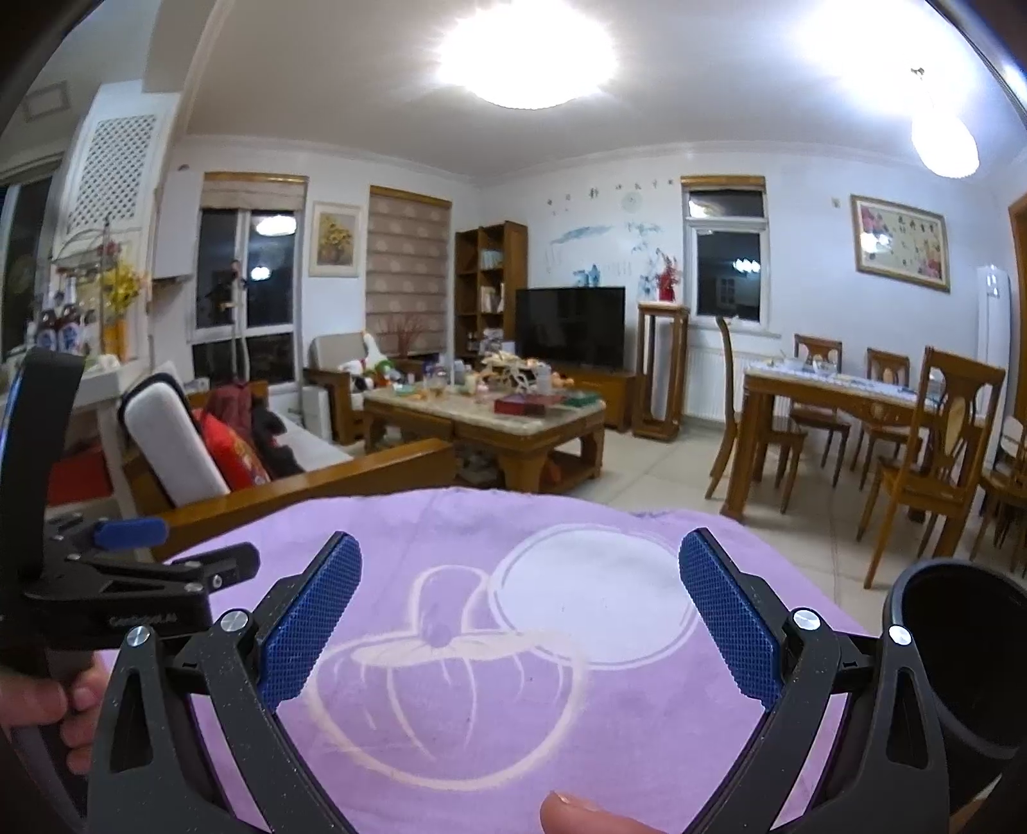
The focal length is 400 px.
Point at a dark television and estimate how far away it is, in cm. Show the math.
Pixel: (576, 325)
Endpoints: (570, 287), (570, 362)
Size in the image = 362 − 287 = 75 px
Actual size ≈ 69.7 cm
Depth = focal length × actual size ÷ size in the image = 400 × 69.7 ÷ 75 = 371.7 cm
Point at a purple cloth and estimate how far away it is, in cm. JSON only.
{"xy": [515, 650], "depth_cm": 20.9}
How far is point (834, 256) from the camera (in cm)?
218.0
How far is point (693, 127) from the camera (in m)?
2.346
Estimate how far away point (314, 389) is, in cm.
281.5
